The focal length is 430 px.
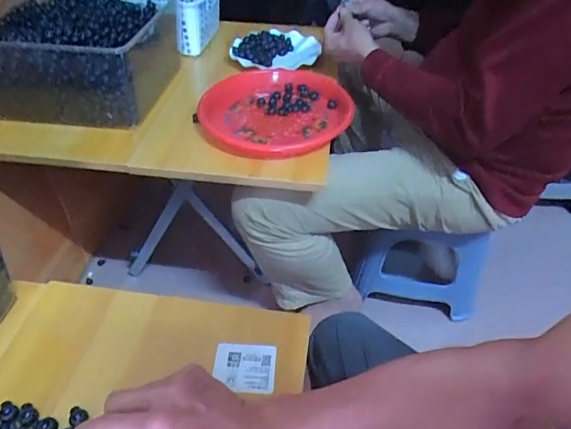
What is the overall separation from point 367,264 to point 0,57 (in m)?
0.780

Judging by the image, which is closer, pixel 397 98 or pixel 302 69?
pixel 397 98

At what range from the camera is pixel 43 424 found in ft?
1.219

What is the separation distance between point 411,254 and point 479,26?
0.658 meters

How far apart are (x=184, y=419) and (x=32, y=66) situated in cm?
58.1

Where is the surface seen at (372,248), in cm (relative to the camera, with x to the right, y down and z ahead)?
(18.9, 7.3, 94.2)

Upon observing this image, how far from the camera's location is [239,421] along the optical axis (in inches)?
13.33

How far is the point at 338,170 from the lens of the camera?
0.730 meters

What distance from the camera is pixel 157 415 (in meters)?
0.305

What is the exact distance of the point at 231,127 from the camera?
0.729 meters

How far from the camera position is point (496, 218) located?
2.578ft

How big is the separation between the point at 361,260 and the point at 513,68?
1.664ft

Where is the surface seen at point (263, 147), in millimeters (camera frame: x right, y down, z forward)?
(-33, -100, 650)

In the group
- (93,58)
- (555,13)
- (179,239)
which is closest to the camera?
(555,13)

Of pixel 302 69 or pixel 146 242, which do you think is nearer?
pixel 302 69

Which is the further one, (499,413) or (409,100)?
(409,100)

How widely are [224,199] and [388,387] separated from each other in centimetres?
59.4

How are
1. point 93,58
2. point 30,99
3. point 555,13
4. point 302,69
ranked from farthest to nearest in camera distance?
point 302,69 > point 30,99 > point 93,58 > point 555,13

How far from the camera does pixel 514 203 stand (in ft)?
2.500

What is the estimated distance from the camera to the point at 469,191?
0.739m

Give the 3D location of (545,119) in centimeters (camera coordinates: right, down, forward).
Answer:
(38.3, -14.0, 64.1)

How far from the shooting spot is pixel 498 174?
710 mm

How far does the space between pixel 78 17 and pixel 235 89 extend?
305mm
